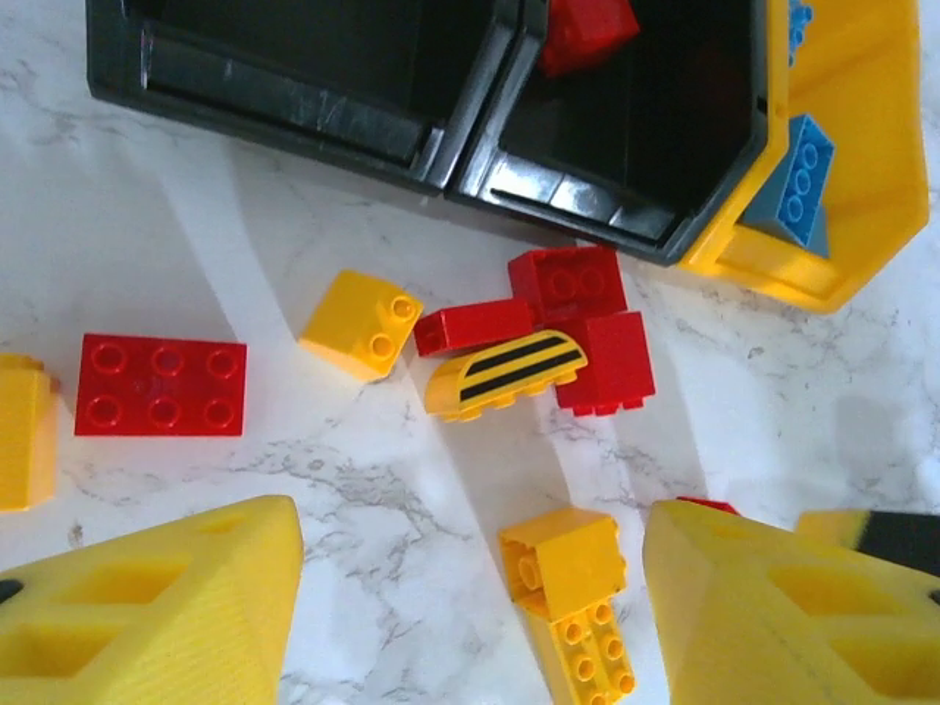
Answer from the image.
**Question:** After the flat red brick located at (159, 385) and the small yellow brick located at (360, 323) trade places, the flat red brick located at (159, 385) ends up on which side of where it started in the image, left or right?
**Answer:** right

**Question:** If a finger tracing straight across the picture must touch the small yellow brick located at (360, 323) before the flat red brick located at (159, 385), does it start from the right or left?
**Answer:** right

